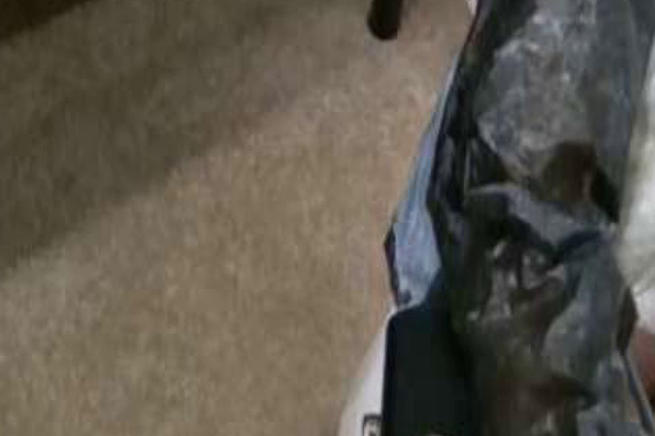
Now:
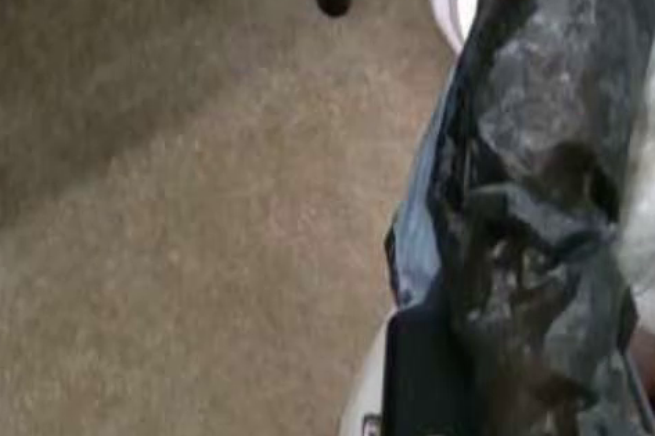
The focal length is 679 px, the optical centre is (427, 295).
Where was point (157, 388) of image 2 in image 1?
[213, 392]
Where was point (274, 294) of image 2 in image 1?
[325, 307]
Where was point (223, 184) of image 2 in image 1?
[277, 199]
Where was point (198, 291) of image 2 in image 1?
[253, 301]
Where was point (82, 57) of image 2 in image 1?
[146, 71]
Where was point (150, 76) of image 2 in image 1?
[209, 92]
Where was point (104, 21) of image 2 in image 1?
[167, 37]
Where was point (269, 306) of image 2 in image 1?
[320, 318]
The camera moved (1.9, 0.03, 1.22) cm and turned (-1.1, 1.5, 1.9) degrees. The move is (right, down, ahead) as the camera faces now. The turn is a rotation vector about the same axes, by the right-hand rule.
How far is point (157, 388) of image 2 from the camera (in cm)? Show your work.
Same point in image 1: (213, 392)
Lens distortion: small, but non-square pixels can throw off triangulation
Depth: about 39.4 cm
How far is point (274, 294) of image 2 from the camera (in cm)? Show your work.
Same point in image 1: (325, 307)
Lens distortion: small
Without the rotation = (325, 307) rotated by (1.1, -1.5, -1.9) degrees = (307, 298)
Disparity in x = 307 - 274 = 33 px
Pixels from centre = 307 - 427 = -120 px
Depth = (focal length * move right - pixels from centre * move ahead) / disparity = (679 * 1.9 - (-120) * 1.22) / 33 = (1290.1 - (-146.4)) / 33 = 1436.5 / 33 = 43.5 cm
